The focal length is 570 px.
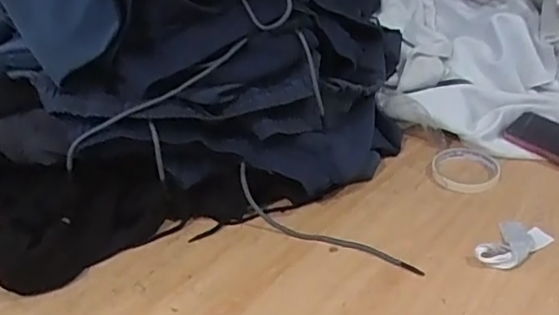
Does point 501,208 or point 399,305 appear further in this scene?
point 501,208

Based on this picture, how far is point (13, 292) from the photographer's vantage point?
603mm

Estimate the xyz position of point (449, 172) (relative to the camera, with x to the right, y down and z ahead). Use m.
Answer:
(0.225, 0.020, 0.737)

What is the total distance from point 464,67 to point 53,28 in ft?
1.887

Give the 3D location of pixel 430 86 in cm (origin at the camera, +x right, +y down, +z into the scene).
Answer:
(22.7, -10.7, 83.6)

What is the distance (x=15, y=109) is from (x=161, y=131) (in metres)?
0.177

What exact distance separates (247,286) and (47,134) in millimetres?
265

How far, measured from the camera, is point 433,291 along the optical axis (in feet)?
1.875

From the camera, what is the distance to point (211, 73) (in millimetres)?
640

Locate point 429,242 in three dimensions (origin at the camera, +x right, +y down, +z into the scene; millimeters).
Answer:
(171, 97, 638)

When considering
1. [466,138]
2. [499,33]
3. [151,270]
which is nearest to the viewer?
[151,270]

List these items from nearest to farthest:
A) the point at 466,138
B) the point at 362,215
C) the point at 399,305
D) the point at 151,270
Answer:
the point at 399,305
the point at 151,270
the point at 362,215
the point at 466,138

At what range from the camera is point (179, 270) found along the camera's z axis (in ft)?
2.057

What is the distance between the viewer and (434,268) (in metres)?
0.597

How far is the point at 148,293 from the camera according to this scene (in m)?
0.599

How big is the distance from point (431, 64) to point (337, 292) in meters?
0.431

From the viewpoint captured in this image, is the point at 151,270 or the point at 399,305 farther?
the point at 151,270

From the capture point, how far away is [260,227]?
0.676 metres

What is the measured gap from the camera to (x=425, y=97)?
796 millimetres

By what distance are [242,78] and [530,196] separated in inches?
15.15

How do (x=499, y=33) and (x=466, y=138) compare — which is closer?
(x=466, y=138)

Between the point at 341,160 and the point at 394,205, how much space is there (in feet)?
0.283

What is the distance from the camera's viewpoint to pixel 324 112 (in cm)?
67.7
